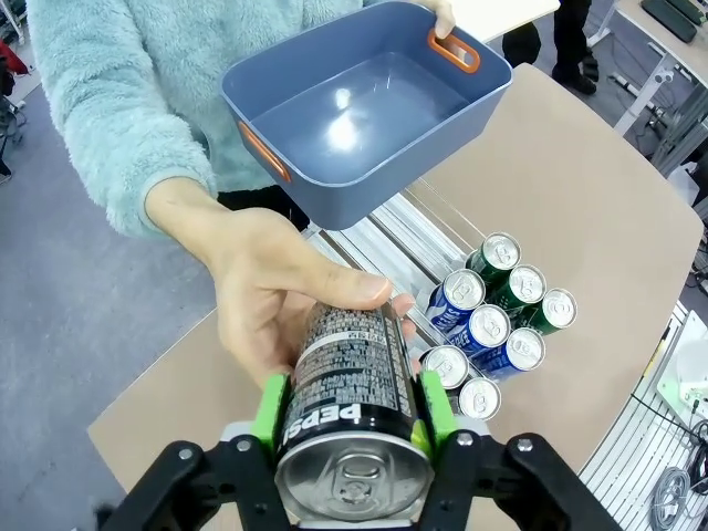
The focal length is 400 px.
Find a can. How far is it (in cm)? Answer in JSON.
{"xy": [349, 381], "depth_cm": 11.8}
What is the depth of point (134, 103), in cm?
31.1
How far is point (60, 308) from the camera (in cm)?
144.2
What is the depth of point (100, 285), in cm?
149.3
